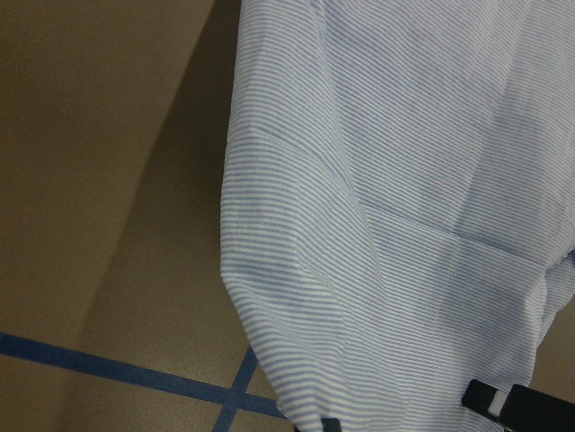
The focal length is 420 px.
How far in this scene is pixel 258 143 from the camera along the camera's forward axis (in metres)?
0.179

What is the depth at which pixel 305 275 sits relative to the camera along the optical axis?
0.173m

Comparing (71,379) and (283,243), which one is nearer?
(283,243)

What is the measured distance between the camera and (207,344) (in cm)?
23.7

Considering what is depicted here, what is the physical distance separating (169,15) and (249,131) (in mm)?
84

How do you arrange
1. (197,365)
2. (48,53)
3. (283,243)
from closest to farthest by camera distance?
(283,243) < (48,53) < (197,365)

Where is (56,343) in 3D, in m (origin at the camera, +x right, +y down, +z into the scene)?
(-0.114, 0.062, 0.206)

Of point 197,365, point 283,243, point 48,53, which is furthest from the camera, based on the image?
point 197,365

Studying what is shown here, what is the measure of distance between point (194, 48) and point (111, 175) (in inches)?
3.07

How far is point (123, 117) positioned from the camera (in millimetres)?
208

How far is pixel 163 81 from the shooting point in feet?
0.701

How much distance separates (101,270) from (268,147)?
108mm

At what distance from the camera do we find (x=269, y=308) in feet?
0.555

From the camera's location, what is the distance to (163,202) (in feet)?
0.722

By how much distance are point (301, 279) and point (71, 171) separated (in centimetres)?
12.4

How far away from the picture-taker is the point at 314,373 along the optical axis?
154mm

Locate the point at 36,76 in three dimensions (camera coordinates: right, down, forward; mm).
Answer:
(-116, -65, 192)

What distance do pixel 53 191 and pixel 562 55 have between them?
334 mm

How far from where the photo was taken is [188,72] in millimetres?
217

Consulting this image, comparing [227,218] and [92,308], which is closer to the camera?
[227,218]

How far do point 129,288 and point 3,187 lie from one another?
0.075 metres

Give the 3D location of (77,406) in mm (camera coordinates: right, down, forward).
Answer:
(-106, 95, 211)

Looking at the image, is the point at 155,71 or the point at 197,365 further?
the point at 197,365
